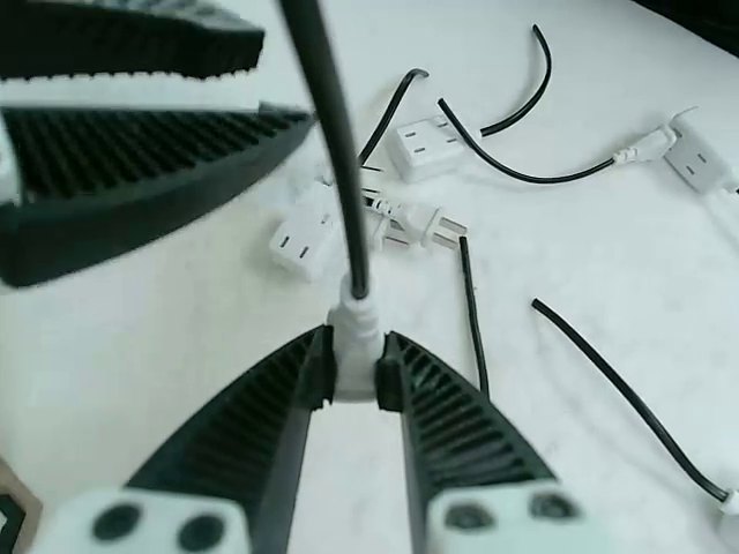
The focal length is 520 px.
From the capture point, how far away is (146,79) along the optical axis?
320 mm

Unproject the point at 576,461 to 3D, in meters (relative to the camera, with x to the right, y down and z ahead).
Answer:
(0.096, 0.090, 0.255)

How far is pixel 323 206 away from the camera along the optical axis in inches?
11.08

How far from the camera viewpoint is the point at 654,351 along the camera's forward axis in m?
0.283

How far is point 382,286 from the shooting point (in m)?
0.285

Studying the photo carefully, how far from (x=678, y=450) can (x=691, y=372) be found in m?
0.049

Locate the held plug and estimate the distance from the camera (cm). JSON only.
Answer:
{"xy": [352, 322], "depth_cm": 11.8}

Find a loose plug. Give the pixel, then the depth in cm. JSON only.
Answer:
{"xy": [422, 219], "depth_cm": 30.3}

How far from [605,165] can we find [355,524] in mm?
251

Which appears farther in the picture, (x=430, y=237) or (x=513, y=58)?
(x=513, y=58)

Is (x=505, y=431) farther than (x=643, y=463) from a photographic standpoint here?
No

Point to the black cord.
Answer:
[329,127]

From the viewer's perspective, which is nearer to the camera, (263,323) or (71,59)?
(71,59)

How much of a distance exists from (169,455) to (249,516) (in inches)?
0.76

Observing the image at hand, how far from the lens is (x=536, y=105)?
0.346m

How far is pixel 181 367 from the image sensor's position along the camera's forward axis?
0.257 metres

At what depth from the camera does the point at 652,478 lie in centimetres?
25.6

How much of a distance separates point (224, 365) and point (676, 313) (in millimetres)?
247

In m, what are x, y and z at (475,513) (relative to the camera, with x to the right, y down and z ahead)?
(0.014, 0.034, 0.075)

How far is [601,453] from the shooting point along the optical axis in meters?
0.258
